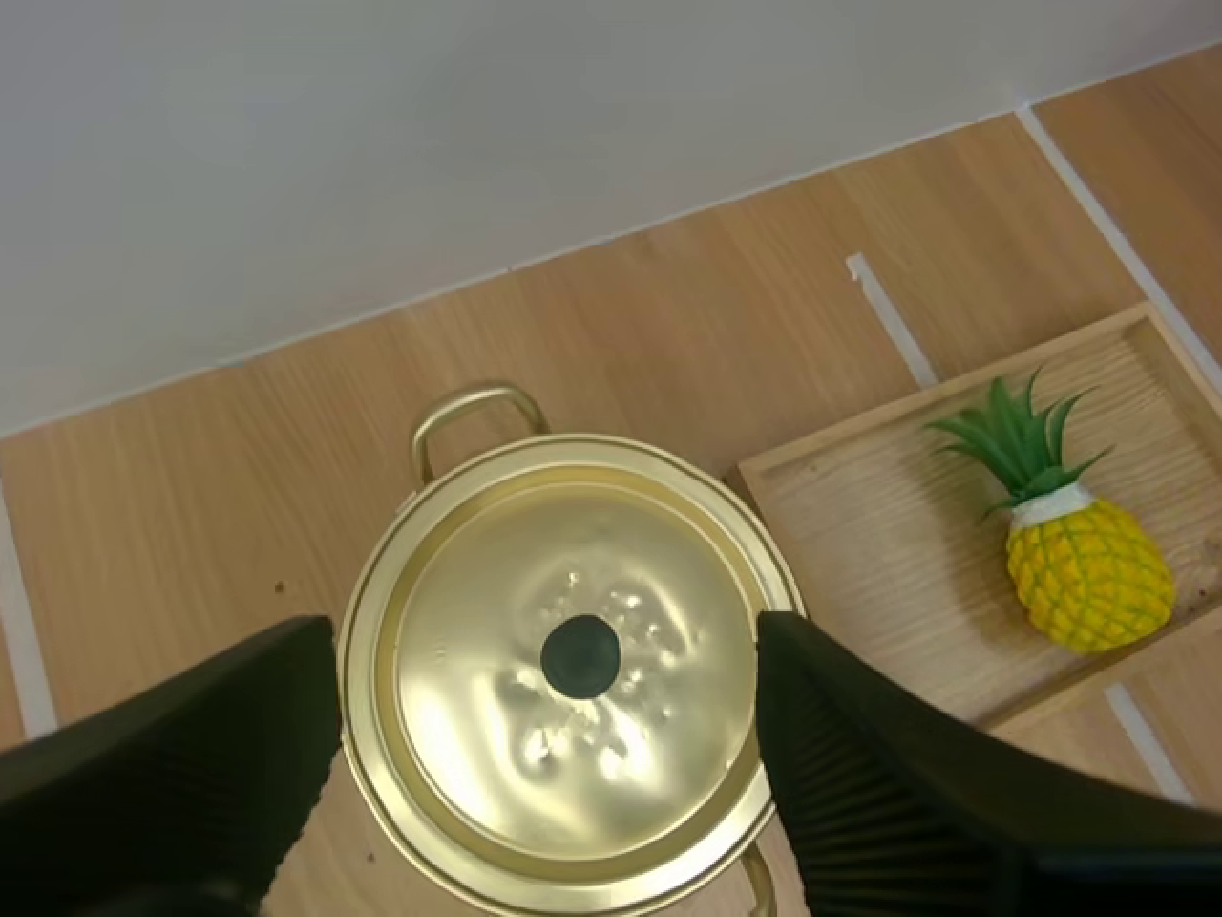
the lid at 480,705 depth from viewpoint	26.2 cm
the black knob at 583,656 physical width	2.7 cm
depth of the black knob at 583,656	25.5 cm
